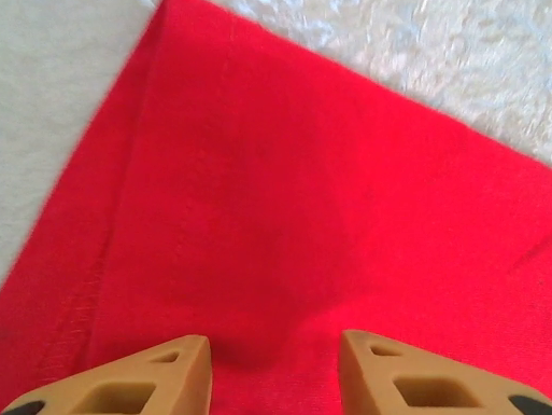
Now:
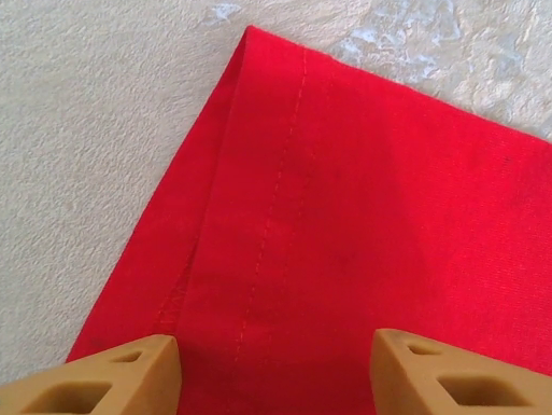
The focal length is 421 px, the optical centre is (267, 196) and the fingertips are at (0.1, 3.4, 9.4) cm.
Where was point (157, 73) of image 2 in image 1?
[14, 28]
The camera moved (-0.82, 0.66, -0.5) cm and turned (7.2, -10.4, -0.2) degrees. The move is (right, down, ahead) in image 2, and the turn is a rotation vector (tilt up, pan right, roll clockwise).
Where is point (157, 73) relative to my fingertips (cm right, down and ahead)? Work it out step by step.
Match in image 1: (14, 28)
Lens distortion: small
Without the rotation = (14, 28) rotated by (-7.2, 10.4, 0.2) degrees = (116, 97)
Parallax in x = 116 − 157 = -41 px
Pixels from centre = 116 − 267 = -151 px
Depth = (focal length × move right − pixels from centre × move ahead) ÷ parallax = (421 × (-0.82) − (-151) × (-0.5)) ÷ (-41) = (-345.22 − 75.5) ÷ (-41) = -420.72 ÷ (-41) = 10.3 cm
Right of the camera = (x − centre x) × depth ÷ focal length = (157 − 267) × 10.3 ÷ 421 = -2.7 cm
Down from the camera = (y − centre y) × depth ÷ focal length = (73 − 196) × 10.3 ÷ 421 = -3.0 cm
From the fingertips = (right, down, depth) − fingertips = (-2.7, -3.0, 10.3) − (0.1, 3.4, 9.4) = (-2.8, -6.4, 0.9) cm
Between the fingers? no
